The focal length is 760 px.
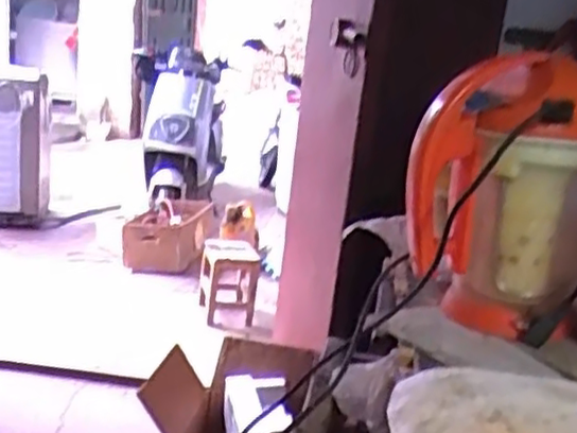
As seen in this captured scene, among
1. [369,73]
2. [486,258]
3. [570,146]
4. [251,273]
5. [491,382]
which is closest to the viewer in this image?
[491,382]

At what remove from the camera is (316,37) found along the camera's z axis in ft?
6.07

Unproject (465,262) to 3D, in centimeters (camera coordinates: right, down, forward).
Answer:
(19.9, 5.2, 84.9)

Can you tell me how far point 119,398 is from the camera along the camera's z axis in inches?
86.96

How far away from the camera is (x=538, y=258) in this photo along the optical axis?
81.6 cm

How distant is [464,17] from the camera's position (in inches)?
60.58

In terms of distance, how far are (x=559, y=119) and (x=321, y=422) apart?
0.37 metres

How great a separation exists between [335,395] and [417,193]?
9.51 inches

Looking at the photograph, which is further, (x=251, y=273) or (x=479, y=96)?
(x=251, y=273)

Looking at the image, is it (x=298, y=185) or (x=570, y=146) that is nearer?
(x=570, y=146)

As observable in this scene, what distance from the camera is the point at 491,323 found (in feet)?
2.71

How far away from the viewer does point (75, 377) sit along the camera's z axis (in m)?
2.28

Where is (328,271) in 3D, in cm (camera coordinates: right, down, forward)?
(11.4, 15.6, 216.5)

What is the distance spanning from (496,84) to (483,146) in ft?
0.23

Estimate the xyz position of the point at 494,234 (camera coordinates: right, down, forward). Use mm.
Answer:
(224, 19, 816)

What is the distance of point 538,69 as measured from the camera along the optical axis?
2.686ft

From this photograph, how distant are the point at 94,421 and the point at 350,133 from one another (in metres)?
1.07

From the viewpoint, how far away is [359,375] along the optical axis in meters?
0.76

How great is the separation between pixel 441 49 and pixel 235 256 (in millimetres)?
1584

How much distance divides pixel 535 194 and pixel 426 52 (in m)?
0.82

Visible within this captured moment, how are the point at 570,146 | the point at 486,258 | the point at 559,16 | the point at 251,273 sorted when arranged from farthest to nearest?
the point at 251,273
the point at 559,16
the point at 486,258
the point at 570,146

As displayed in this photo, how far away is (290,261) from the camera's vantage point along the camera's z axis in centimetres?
221.3

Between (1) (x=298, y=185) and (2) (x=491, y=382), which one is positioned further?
(1) (x=298, y=185)
